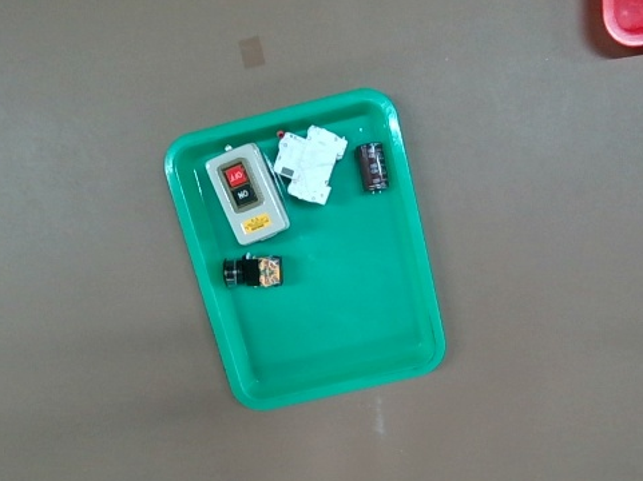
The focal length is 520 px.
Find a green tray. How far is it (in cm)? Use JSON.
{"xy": [352, 321], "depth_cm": 63.4}
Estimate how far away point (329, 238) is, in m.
0.61
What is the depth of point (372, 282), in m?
0.62
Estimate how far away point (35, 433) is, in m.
0.67
